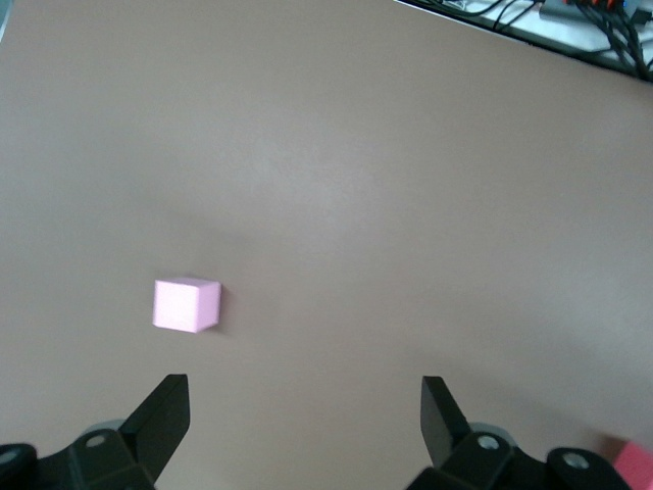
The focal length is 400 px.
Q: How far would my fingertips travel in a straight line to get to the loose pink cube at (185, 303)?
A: 0.390 m.
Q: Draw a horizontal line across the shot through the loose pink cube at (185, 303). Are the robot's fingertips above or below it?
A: Below.
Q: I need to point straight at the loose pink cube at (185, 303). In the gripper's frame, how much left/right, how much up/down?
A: 0.178 m left; 0.039 m down.
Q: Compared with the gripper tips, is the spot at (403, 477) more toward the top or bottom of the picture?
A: Bottom.
